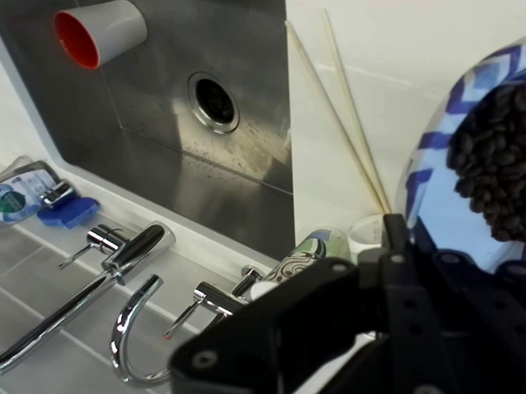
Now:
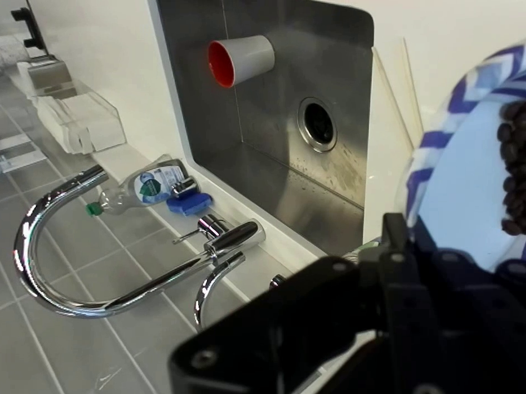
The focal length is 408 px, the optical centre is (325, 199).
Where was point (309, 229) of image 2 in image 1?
[221, 222]
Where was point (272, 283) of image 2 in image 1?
[197, 294]
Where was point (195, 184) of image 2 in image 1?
[72, 189]
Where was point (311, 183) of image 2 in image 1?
[216, 169]
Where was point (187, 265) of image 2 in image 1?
[90, 289]
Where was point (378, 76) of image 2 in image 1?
[296, 54]
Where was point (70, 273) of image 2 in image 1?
out of view
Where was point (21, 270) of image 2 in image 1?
out of view
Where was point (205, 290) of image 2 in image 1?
[121, 330]
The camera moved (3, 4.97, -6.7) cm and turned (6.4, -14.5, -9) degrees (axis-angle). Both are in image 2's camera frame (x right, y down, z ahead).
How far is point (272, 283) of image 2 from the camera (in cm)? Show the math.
Match in image 1: (197, 294)
Lens distortion: small
Corrected for the turn = (197, 294) rotated by (-6.4, 14.5, 9) degrees = (285, 324)
Parallax in y = 324 − 283 = 41 px
Pixels from centre = 324 − 199 = 125 px
Depth = (focal length × move down − pixels from centre × move ahead) ÷ parallax = (408 × 4.97 − 125 × (-6.7)) ÷ 41 = (2027.76 − (-837.5)) ÷ 41 = 2865.26 ÷ 41 = 69.9 cm
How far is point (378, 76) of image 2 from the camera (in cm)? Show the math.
Match in image 1: (296, 54)
Lens distortion: small
Corrected for the turn = (296, 54) rotated by (-6.4, 14.5, 9) degrees = (419, 107)
Parallax in x = 419 − 378 = 41 px
Pixels from centre = 419 − 325 = 94 px
Depth = (focal length × move right − pixels from centre × move ahead) ÷ parallax = (408 × 3 − 94 × (-6.7)) ÷ 41 = (1224 − (-629.8)) ÷ 41 = 1853.8 ÷ 41 = 45.2 cm
